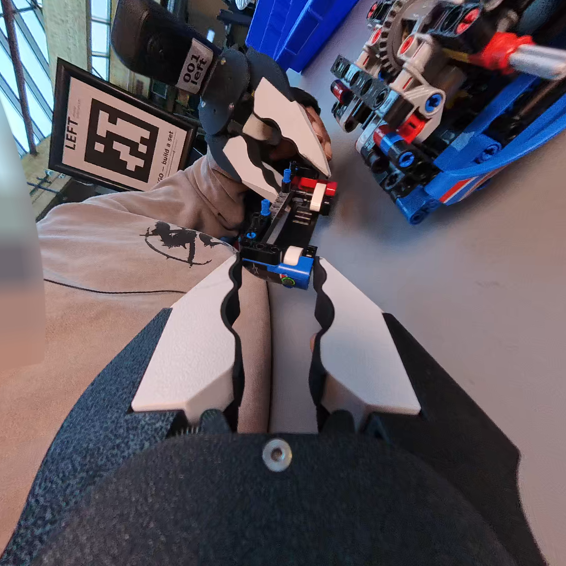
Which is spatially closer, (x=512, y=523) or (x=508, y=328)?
(x=512, y=523)

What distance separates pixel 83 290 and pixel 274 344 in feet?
0.645

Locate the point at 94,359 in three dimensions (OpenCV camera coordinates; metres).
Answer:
(-0.159, 0.064, 0.209)

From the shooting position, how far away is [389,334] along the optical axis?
83 mm

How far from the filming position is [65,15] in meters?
3.624

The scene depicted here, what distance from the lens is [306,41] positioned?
0.362 meters

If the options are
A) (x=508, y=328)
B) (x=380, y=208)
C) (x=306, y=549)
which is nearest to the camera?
(x=306, y=549)

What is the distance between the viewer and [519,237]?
101mm

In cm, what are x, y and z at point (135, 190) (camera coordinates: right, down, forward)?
(-42.5, -26.8, 70.8)

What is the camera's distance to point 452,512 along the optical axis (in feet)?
0.142

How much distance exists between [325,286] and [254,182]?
0.154 m

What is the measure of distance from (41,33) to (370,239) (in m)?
7.236

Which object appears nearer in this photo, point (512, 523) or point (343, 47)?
point (512, 523)

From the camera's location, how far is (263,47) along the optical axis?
0.433 meters

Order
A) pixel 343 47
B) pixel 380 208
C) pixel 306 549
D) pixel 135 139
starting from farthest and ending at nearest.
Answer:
pixel 135 139 > pixel 343 47 > pixel 380 208 > pixel 306 549

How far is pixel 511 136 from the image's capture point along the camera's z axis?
3.52 inches

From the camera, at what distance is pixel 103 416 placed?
2.34 inches

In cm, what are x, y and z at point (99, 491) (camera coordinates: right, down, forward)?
(-3.3, 3.8, 4.5)

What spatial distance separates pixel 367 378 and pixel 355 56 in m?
0.347

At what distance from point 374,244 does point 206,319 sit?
129 millimetres

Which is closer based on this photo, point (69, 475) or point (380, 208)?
point (69, 475)

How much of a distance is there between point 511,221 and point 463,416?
3.51 inches

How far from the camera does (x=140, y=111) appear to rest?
2.078 feet
